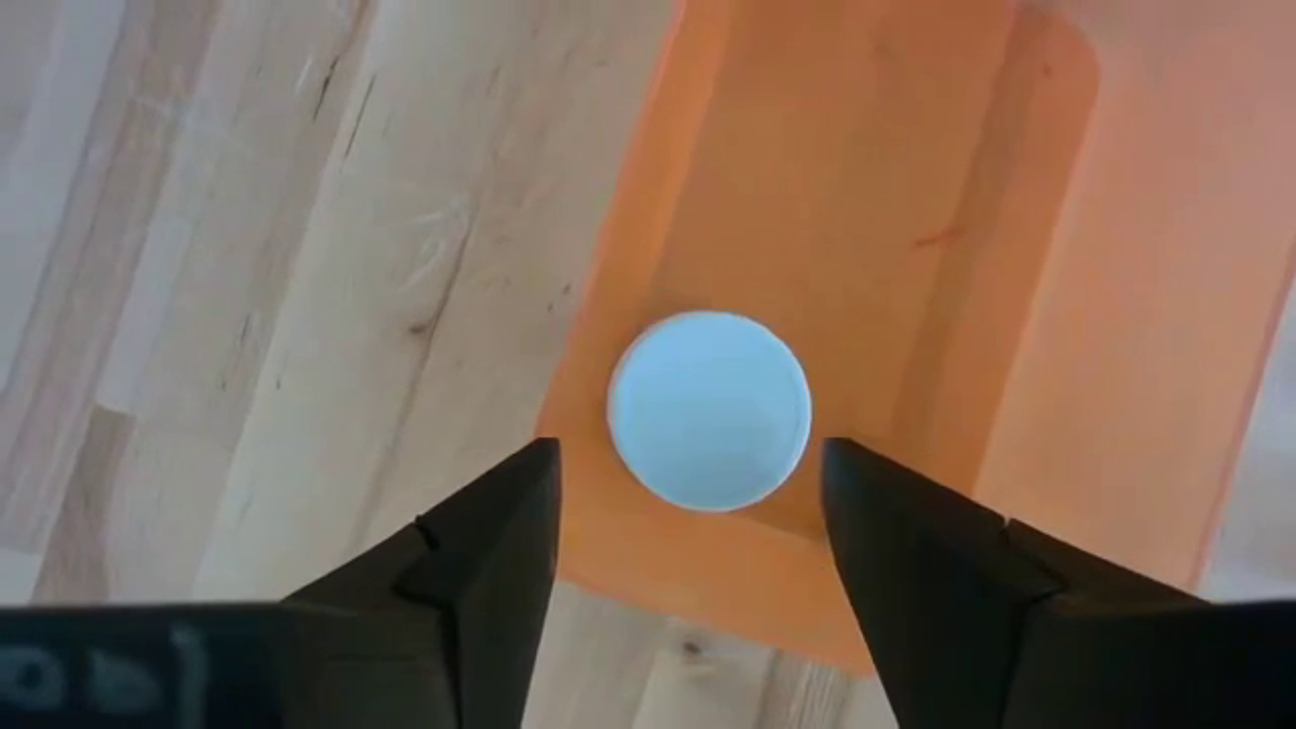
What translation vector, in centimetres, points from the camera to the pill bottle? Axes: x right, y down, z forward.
[1.2, 0.8, 11.9]
